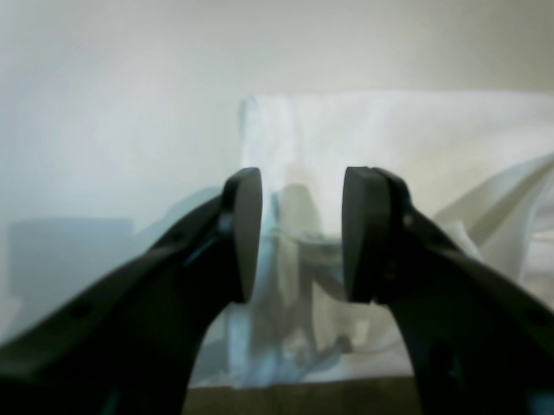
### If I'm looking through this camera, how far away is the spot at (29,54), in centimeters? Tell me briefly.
From the lens, the spot at (29,54) is about 14.9 cm away.

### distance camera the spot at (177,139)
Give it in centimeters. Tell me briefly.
The camera sees the spot at (177,139) at a depth of 15.6 cm.

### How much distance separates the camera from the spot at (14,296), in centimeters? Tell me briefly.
The spot at (14,296) lies at roughly 16.0 cm from the camera.

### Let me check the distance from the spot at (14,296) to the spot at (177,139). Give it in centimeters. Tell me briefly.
Between the spot at (14,296) and the spot at (177,139), the distance is 10.6 cm.

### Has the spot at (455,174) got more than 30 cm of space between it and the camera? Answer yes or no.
No.

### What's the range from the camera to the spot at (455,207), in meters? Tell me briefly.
Relative to the camera, the spot at (455,207) sits at a depth of 0.168 m.

